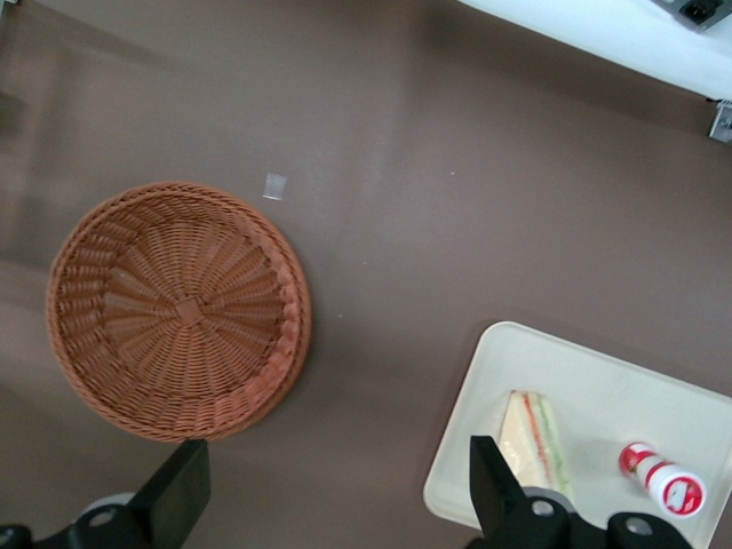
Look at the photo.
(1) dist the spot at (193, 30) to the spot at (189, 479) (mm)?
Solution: 557
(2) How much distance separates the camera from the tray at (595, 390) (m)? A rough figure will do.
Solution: 0.56
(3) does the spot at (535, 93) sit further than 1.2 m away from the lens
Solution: No
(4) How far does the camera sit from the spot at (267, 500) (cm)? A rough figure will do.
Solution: 57
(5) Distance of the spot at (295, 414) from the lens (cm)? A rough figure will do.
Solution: 56
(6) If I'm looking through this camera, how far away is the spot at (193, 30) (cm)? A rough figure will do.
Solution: 53
